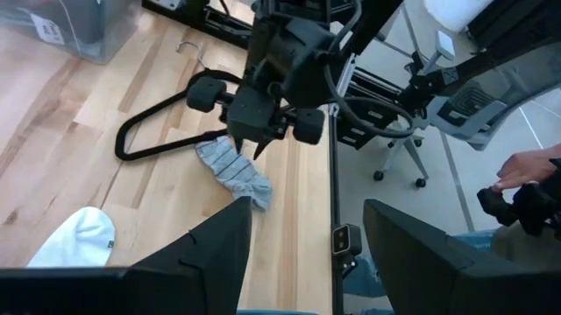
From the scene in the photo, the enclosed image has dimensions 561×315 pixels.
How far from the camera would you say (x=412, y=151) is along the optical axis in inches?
88.04

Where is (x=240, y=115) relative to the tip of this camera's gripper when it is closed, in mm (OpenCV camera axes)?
(-57, -69, 204)

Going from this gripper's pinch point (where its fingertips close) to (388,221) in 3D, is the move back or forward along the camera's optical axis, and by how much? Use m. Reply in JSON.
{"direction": "back", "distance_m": 0.024}

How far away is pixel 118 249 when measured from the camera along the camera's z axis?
36.4cm

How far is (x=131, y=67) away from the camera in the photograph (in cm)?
52.3

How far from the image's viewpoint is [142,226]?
389 millimetres

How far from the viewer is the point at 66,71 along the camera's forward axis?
0.46m

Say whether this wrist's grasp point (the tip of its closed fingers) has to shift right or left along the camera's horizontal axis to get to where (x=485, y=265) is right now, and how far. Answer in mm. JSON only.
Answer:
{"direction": "right", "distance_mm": 32}

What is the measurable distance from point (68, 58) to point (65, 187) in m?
0.25

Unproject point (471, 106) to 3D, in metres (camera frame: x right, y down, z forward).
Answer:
(1.069, -0.311, 1.596)

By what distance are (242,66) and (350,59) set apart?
0.880 feet

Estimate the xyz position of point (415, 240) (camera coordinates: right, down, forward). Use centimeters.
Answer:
(3.4, 2.0, 7.2)

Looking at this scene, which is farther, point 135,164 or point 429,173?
point 429,173

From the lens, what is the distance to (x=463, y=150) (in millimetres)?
2643

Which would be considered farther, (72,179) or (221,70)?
(221,70)

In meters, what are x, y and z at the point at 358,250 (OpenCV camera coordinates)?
(0.129, 0.151, 0.478)

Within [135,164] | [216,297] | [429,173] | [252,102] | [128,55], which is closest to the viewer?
[216,297]

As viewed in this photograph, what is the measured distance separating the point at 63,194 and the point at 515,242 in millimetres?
911

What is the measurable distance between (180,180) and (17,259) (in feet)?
0.67

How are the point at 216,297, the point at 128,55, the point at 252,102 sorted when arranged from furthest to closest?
the point at 128,55 → the point at 252,102 → the point at 216,297

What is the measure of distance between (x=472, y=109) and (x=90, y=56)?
1802mm

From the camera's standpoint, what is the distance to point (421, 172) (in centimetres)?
221.0

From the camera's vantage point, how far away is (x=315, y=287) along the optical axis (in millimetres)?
447

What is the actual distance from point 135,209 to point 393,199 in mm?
1844

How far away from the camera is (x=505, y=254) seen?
68.9cm

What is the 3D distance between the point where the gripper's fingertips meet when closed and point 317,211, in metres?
0.42

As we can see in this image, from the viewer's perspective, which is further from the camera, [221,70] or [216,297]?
[221,70]
